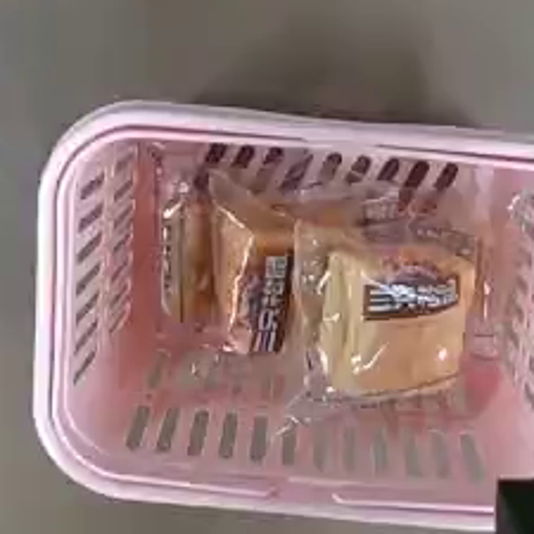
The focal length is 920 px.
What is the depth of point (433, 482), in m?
0.472
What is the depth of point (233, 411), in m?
0.530
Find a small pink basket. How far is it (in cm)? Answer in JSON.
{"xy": [134, 428], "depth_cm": 50.6}
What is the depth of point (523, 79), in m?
0.561
